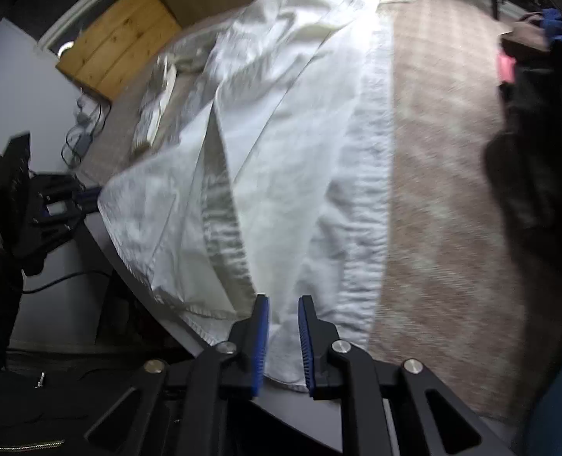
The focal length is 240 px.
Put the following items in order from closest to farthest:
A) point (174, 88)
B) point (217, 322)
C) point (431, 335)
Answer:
point (431, 335) < point (217, 322) < point (174, 88)

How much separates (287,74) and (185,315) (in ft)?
0.75

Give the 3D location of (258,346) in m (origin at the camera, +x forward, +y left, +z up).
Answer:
(0.079, 0.008, -0.043)

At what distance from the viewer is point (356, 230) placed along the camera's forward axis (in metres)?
0.14

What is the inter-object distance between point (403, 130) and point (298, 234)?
0.351 feet

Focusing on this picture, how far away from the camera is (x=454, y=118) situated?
0.13m

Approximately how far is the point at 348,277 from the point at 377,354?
1.90 inches

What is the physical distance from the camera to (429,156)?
0.434ft

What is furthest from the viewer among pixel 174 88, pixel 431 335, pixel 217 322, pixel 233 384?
pixel 174 88

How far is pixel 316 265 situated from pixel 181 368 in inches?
3.87

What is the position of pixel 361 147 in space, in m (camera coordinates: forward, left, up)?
(0.158, -0.057, 0.059)

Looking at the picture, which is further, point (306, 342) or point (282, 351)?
point (282, 351)

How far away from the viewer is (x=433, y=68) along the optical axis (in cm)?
14.3

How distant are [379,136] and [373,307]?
0.12m

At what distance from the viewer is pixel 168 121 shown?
0.26 metres

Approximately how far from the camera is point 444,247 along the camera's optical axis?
113 mm

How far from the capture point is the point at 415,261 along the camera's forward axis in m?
0.12

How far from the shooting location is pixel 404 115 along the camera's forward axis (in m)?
0.15

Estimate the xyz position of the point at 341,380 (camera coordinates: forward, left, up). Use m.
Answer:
(0.063, -0.019, -0.048)

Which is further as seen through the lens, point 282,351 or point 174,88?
point 174,88

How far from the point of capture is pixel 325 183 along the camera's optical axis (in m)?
0.16

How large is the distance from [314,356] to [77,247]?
2.925 ft

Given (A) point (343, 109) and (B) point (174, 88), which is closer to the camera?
(A) point (343, 109)
